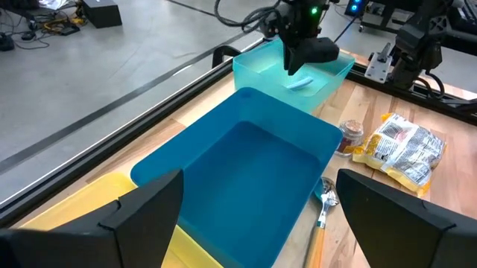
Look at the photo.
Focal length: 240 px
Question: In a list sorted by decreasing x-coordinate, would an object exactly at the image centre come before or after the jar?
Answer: after

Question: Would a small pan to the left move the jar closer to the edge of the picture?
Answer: yes

